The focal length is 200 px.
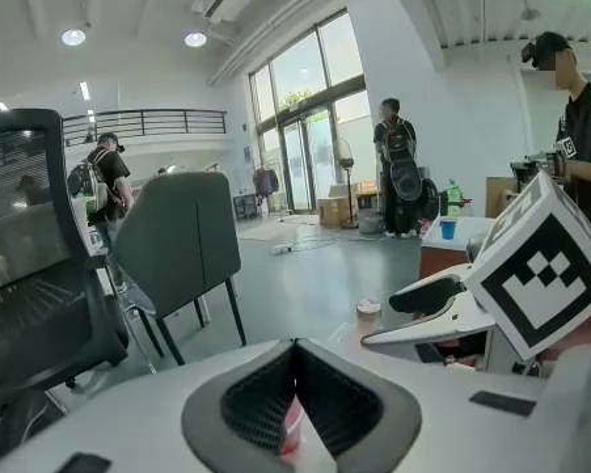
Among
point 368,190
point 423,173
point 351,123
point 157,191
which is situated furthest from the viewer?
point 351,123

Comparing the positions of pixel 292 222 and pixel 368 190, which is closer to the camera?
pixel 368 190

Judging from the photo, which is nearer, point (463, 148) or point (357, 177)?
point (463, 148)

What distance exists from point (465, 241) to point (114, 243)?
1170 millimetres

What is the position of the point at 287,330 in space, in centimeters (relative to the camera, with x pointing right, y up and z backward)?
(-4.0, -50.7, -99.2)

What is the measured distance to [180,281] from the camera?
0.55m

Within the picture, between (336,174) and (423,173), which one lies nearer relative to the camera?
(423,173)

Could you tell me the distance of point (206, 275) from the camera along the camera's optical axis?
637 mm

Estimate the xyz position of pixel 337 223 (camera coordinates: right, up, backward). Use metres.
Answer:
(0.708, 0.224, -3.297)

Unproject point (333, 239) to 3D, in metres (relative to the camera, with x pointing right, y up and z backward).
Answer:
(0.499, -0.033, -2.564)

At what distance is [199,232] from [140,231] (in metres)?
0.18

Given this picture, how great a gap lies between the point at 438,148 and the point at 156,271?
3.52 m

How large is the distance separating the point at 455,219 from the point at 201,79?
644.5 centimetres

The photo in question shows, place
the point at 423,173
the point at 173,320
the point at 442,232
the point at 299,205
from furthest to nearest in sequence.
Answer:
the point at 299,205, the point at 423,173, the point at 173,320, the point at 442,232

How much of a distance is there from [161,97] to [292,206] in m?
4.34

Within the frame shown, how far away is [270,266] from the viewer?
74.92 inches

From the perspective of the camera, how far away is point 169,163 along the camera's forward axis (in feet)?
14.84

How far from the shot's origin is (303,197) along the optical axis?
466.3 cm

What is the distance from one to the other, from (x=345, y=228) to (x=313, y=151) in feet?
7.01

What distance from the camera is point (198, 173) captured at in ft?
1.75

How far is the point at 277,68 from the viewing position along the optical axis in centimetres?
405.5

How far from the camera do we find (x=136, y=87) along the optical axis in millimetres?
3230

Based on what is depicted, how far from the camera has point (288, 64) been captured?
12.554 ft
